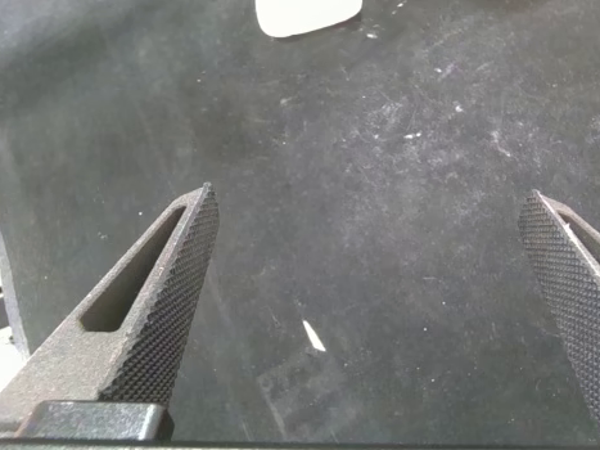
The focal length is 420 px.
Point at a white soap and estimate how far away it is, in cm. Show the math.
Position in the image: (298, 10)
Edge pixels: (257, 12), (357, 12)
Apparent span = 357 - 257 = 100 px
Physical span ≈ 8.8 cm
Depth = focal length · physical span / apparent span = 420 · 8.8 / 100 = 37.0 cm
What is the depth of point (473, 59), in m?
0.30
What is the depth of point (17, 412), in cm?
7.2
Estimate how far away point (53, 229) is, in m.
0.34
